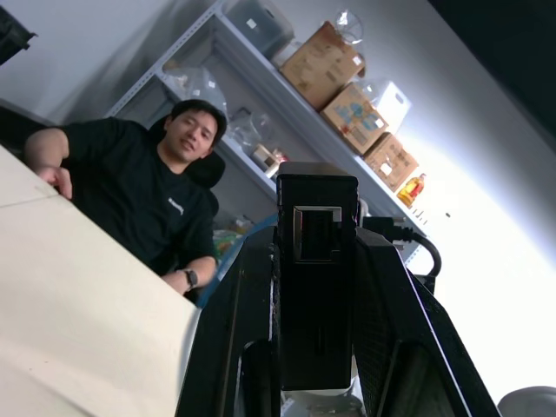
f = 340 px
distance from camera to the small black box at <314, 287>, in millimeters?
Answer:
89 mm
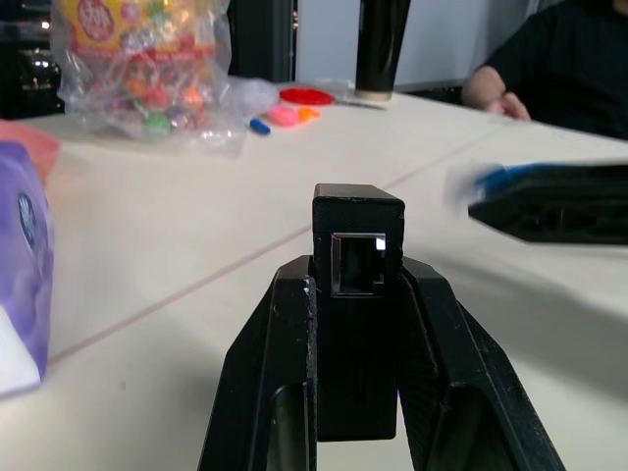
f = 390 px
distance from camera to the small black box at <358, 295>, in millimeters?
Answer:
83 mm
